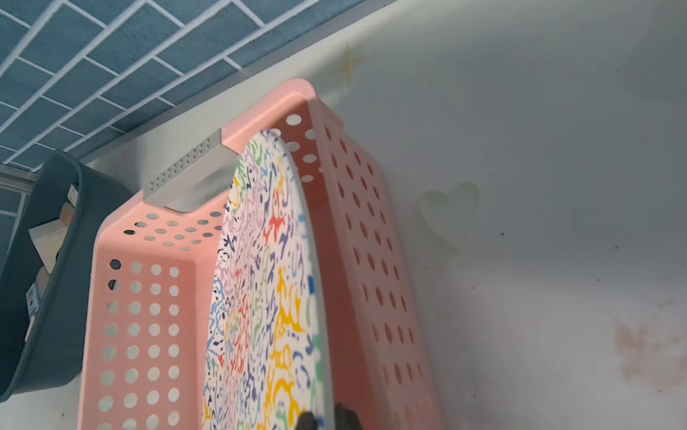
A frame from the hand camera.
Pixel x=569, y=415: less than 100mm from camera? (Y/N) N
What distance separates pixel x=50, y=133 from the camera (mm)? about 505mm
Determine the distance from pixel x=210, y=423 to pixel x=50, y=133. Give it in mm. about 504mm
